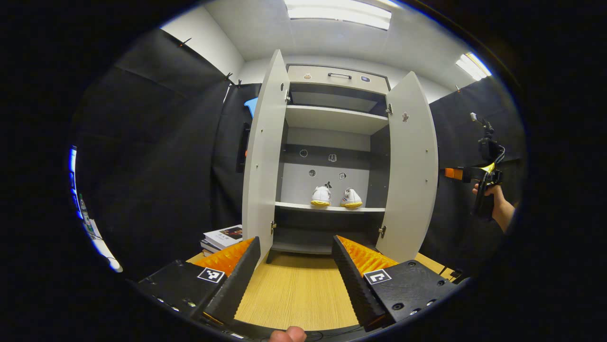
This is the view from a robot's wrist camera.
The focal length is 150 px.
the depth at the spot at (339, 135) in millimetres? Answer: 828 mm
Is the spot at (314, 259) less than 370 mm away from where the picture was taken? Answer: no
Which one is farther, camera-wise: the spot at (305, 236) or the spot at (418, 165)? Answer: the spot at (305, 236)
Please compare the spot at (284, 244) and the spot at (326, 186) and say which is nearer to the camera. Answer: the spot at (284, 244)
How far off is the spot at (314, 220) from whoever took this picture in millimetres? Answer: 787 mm
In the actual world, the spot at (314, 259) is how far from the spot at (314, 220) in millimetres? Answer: 245 mm
